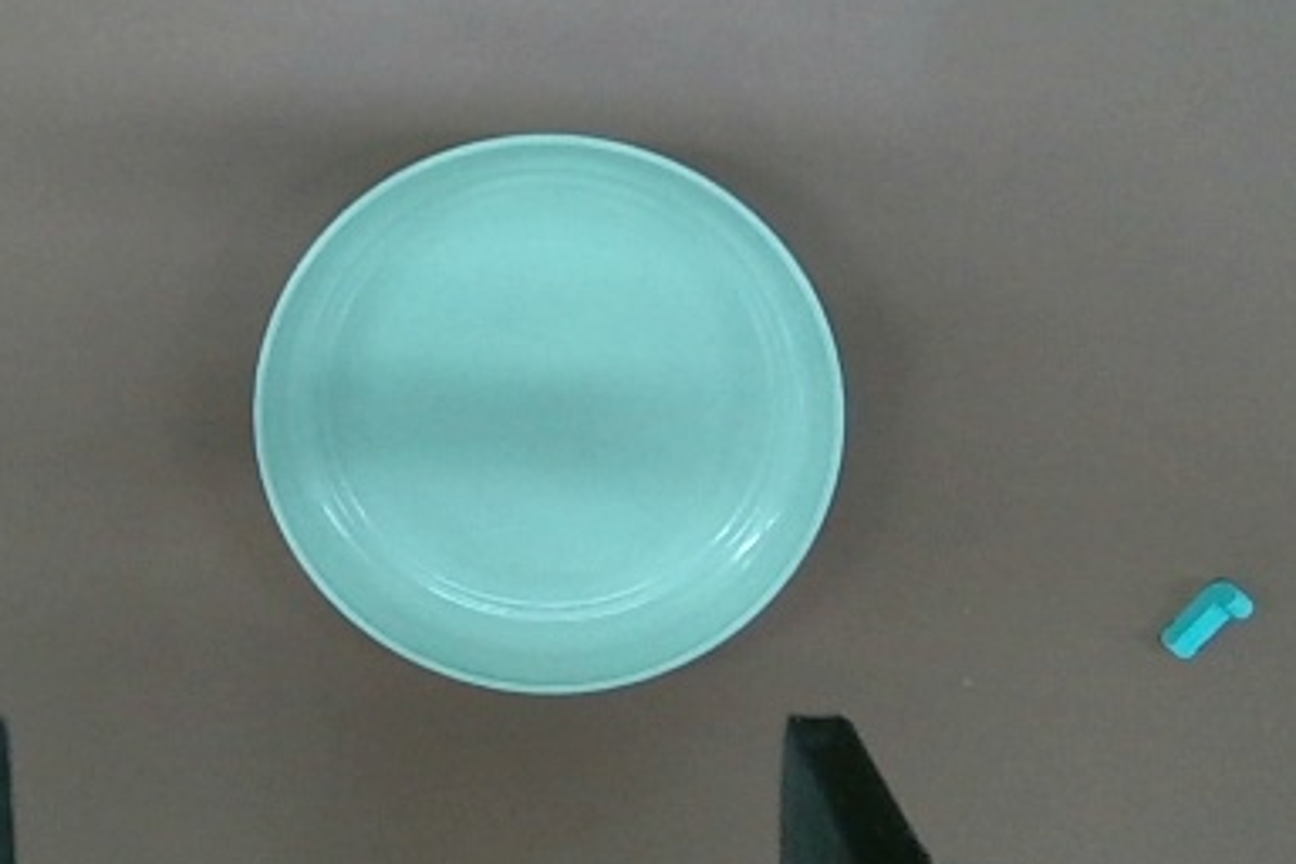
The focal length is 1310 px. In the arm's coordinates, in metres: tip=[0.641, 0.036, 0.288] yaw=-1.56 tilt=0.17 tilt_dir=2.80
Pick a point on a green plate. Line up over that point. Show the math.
Green plate: at (551, 416)
Going straight down, the gripper lands at: (499, 228)
Error right in the image ~ 0.016 m
Error up in the image ~ -0.068 m
Image right, in the arm's axes = (cos(yaw), sin(yaw)) = (cos(-1.56), sin(-1.56)) = (0.011, -1.000)
Image up, in the arm's axes = (-sin(yaw), cos(yaw)) = (1.000, 0.011)
Move = error right * image right + error up * image up = 0.016 * (0.011, -1.000) + (-0.068) * (1.000, 0.011) = (-0.068, -0.017) m
Goal = tip + move = (0.641, 0.036) + (-0.068, -0.017) = (0.573, 0.019) m
Length of the move = sqrt((-0.068)**2 + (-0.017)**2) = 0.070 m
Lined up to begin with (within 0.02 m)? 0.070 >= 0.02, so no
